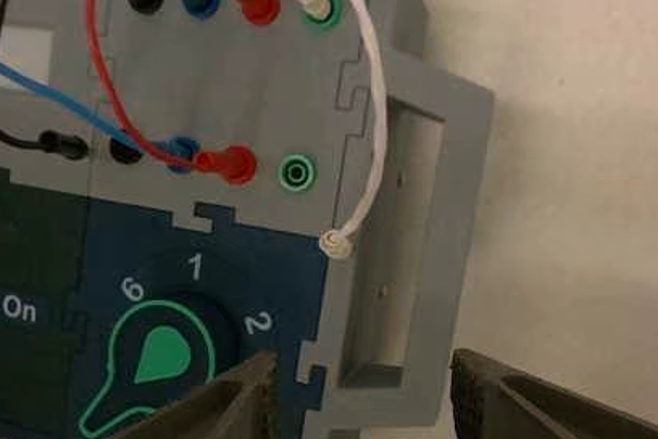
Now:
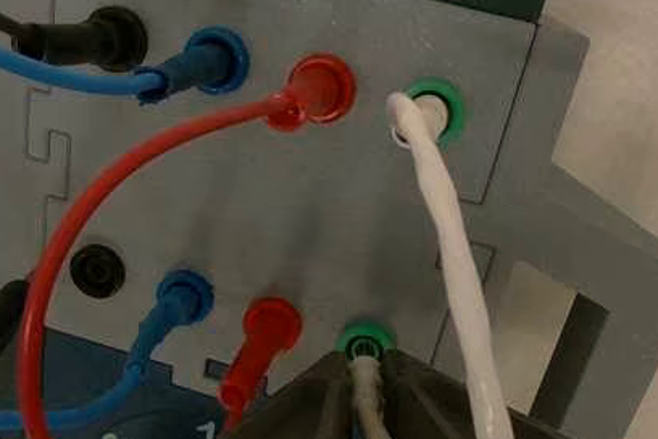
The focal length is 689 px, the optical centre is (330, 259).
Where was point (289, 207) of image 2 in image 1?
[245, 83]
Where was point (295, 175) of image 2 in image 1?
[248, 62]
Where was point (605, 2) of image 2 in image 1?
[466, 6]
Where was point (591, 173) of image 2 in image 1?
hidden
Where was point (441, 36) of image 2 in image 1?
out of view
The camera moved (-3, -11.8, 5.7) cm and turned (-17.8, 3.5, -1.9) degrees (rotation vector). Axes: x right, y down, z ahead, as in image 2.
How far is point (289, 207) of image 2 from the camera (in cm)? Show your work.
Same point in image 1: (245, 83)
Lens distortion: small
Without the rotation = (245, 83) rotated by (17.8, -3.5, 1.9) degrees = (197, -181)
Disparity in y = -181 - 207 = -388 px
Pixels from centre = -181 - 259 = -440 px
Depth = (focal length * move down - pixels from centre * move ahead) / disparity = (689 * (-11.8) - (-440) * 5.7) / (-388) = (-8130.2 - (-2508)) / (-388) = -5622.2 / (-388) = 14.5 cm
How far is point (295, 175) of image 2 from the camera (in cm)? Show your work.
Same point in image 1: (248, 62)
Lens distortion: small
Without the rotation = (248, 62) rotated by (17.8, -3.5, 1.9) degrees = (200, -209)
Disparity in y = -209 - 175 = -384 px
Pixels from centre = -209 - 259 = -468 px
Depth = (focal length * move down - pixels from centre * move ahead) / disparity = (689 * (-11.8) - (-468) * 5.7) / (-384) = (-8130.2 - (-2667.6)) / (-384) = -5462.6 / (-384) = 14.2 cm
